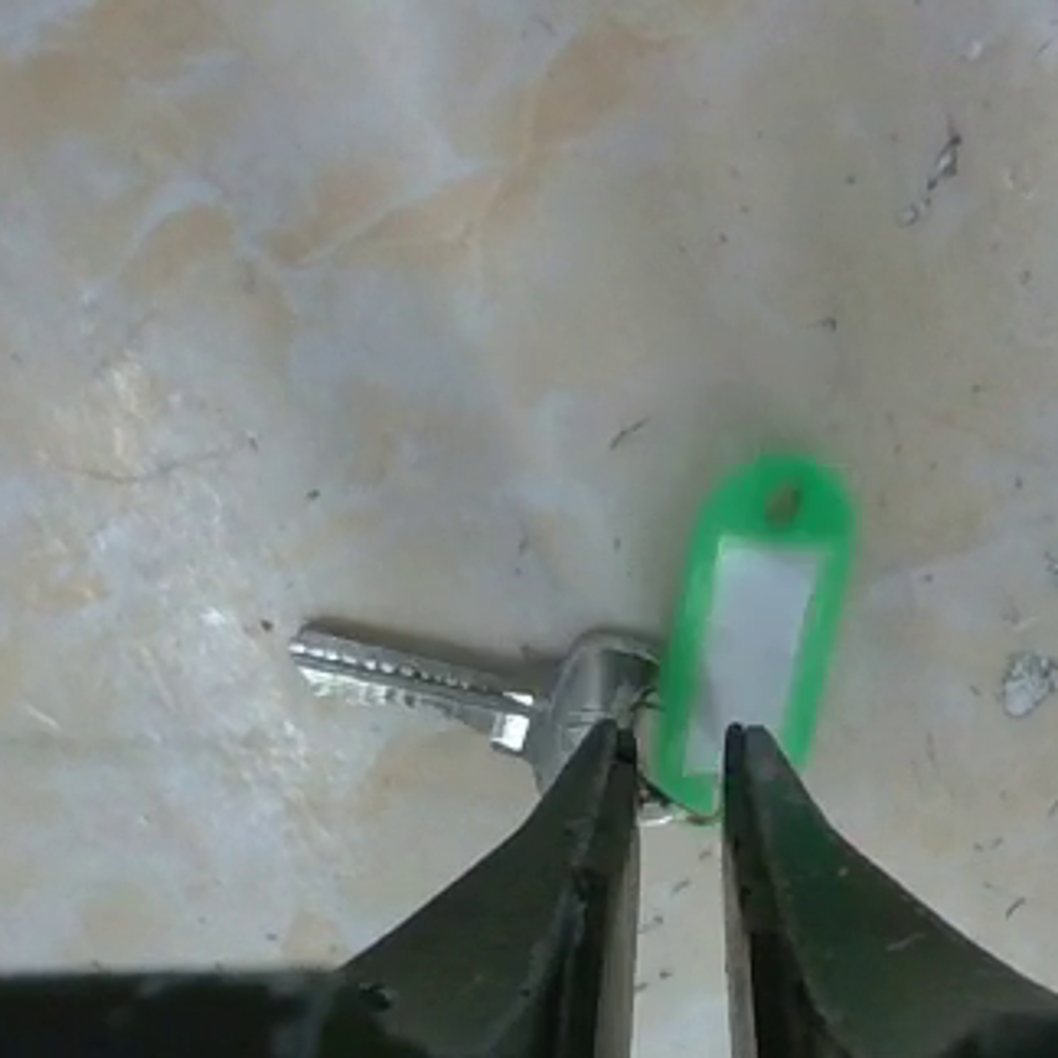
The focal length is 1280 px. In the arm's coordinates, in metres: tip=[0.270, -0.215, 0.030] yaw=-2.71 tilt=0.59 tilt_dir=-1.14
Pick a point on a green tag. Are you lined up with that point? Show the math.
Green tag: pixel (765, 586)
Where the gripper would land: (685, 728)
Error right in the picture: about 0.010 m
Error up in the picture: about 0.019 m
Picture right, in the arm's axes = (cos(yaw), sin(yaw)) = (cos(-2.71), sin(-2.71)) = (-0.908, -0.418)
Picture up, in the arm's axes = (-sin(yaw), cos(yaw)) = (0.418, -0.908)
Move = error right * picture right + error up * picture up = 0.010 * (-0.908, -0.418) + 0.019 * (0.418, -0.908) = (-0.001, -0.021) m
New position = tip + move = (0.270, -0.215) + (-0.001, -0.021) = (0.269, -0.236) m
Distance to move = sqrt((-0.001)^2 + (-0.021)^2) = 0.021 m
Lined up (within 0.02 m)? 0.021 >= 0.02, so no
